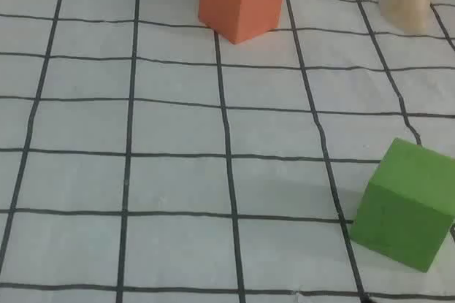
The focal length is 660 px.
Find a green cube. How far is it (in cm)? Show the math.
Pixel: (410, 204)
Edge pixels: (386, 256), (433, 151)
Span in the image = √((433 - 386)² + (256 - 151)²) = 115 px
Physical span ≈ 4.8 cm
Distance = focal length · physical span / span in the image = 660 · 4.8 / 115 = 27.5 cm
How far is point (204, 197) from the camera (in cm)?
30.1
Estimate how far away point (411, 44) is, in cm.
41.0
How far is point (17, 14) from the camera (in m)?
0.401
